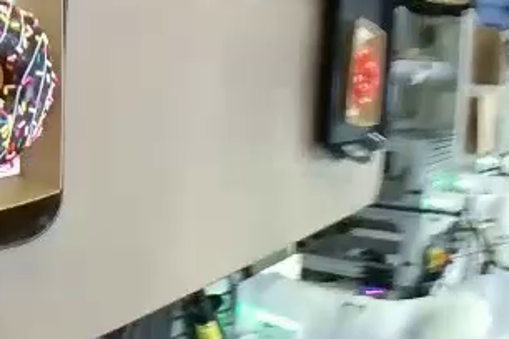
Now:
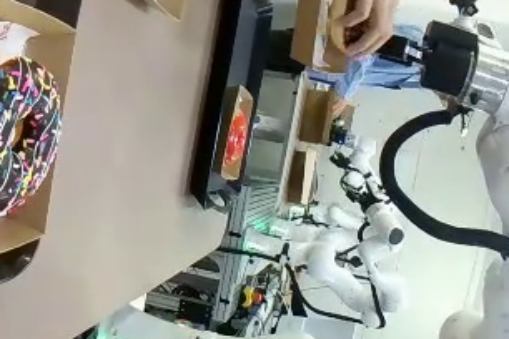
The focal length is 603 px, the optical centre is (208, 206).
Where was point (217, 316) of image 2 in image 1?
[399, 280]
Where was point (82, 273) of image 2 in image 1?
[163, 236]
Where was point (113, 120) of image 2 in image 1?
[182, 65]
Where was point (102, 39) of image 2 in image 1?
out of view
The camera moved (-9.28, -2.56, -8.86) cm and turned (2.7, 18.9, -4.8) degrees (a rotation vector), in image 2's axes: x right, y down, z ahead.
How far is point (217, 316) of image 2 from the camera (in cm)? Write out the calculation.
In image 1: (399, 280)
Lens distortion: too large to triangulate
Depth ≈ 266.4 cm
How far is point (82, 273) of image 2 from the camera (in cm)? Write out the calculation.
In image 1: (163, 236)
Lens distortion: small
Without the rotation = (163, 236) rotated by (-2.7, -18.9, 4.8) degrees = (-54, 255)
Parallax in x = -54 - 82 = -136 px
Pixels from centre = -54 - 208 = -262 px
Depth = (focal length × move right - pixels from centre × move ahead) / parallax = (603 × (-9.28) - (-262) × (-8.86)) / (-136) = (-5595.84 - 2321.32) / (-136) = -7917.16 / (-136) = 58.2 cm
